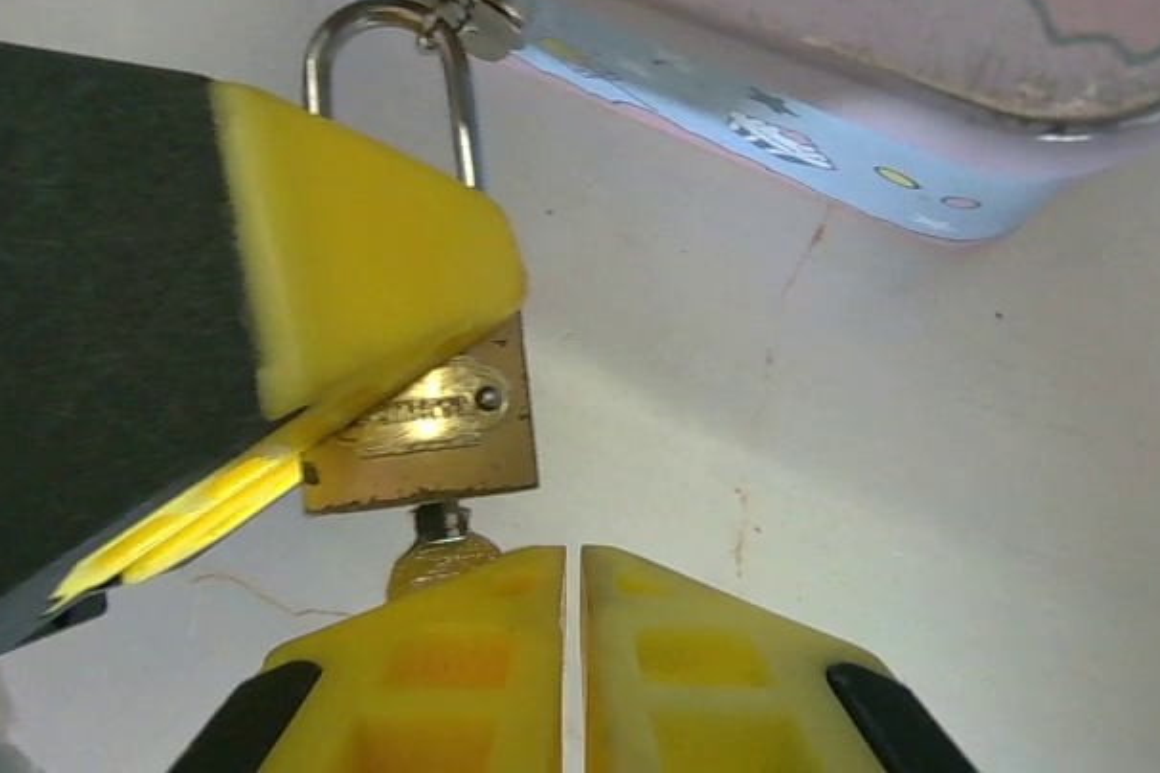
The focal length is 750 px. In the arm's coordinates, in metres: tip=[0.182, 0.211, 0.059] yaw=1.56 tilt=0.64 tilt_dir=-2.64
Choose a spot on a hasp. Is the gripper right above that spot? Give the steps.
Hasp: at (458, 4)
Where the gripper would land: (661, 516)
Offset right in the image ≈ -0.017 m
Offset up in the image ≈ 0.079 m
Image right, in the arm's axes = (cos(yaw), sin(yaw)) = (cos(1.56), sin(1.56)) = (0.011, 1.000)
Image up, in the arm's axes = (-sin(yaw), cos(yaw)) = (-1.000, 0.011)
Move = offset right · image right + offset up · image up = -0.017 · (0.011, 1.000) + 0.079 · (-1.000, 0.011) = (-0.079, -0.016) m
Goal = tip + move = (0.182, 0.211) + (-0.079, -0.016) = (0.103, 0.195) m
Length of the move = √((-0.079)² + (-0.016)²) = 0.081 m
Lined up (within 0.02 m)? 0.081 ≥ 0.02, so no
